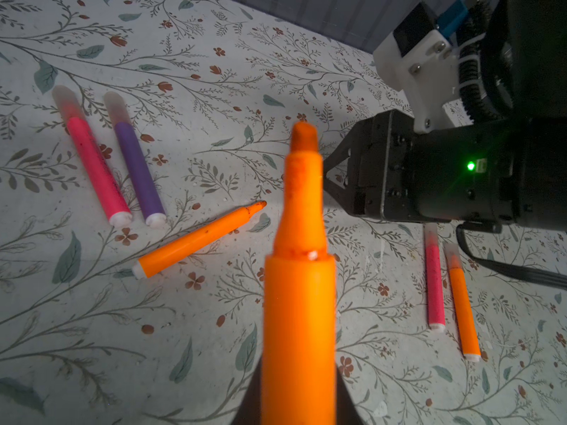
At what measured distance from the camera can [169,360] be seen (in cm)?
16.9

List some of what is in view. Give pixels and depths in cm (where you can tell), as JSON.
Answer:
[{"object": "pink pen", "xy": [96, 166], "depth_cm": 19.7}, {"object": "purple pen", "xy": [136, 162], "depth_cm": 21.2}, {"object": "held orange pen", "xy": [301, 294]}]

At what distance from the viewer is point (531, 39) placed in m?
0.084

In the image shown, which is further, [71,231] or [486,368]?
[486,368]

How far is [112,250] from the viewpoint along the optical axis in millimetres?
187

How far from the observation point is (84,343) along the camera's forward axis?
15.9 cm

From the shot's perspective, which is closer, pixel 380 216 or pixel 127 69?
pixel 380 216

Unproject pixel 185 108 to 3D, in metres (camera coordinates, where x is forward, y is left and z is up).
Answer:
(0.273, 0.108, 0.109)

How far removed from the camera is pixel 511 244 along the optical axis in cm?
38.8

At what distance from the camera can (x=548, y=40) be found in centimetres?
8.0

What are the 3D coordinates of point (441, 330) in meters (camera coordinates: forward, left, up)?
(0.248, -0.171, -0.119)

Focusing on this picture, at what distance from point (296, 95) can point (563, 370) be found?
508 mm

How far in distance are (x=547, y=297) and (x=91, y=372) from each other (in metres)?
0.575

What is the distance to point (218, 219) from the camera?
214 millimetres

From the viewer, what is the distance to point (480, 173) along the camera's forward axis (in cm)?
12.5

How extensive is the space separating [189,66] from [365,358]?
36.4cm

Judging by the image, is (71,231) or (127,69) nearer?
(71,231)

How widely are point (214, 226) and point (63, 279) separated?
0.103 meters
